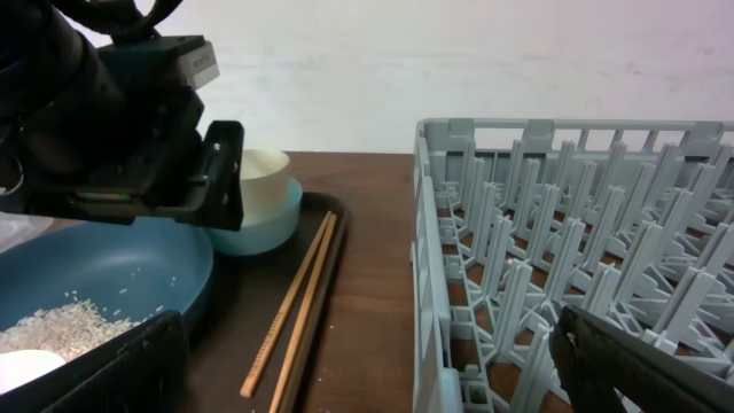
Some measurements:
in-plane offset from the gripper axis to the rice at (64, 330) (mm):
left by 243 / down by 145
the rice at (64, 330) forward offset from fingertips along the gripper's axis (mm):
155
